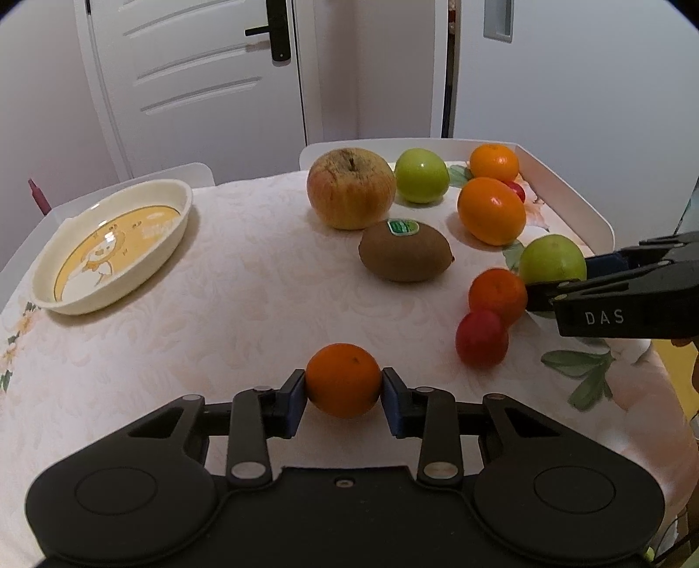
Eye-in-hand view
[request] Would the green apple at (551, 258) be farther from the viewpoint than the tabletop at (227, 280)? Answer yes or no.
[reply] no
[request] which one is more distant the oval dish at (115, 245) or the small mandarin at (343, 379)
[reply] Probably the oval dish.
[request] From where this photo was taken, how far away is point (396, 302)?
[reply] 21.4cm, roughly.
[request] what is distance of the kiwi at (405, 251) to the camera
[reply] Close to 20.5cm.
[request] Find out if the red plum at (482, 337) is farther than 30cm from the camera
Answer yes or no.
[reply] no
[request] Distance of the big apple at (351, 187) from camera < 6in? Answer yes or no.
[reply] no
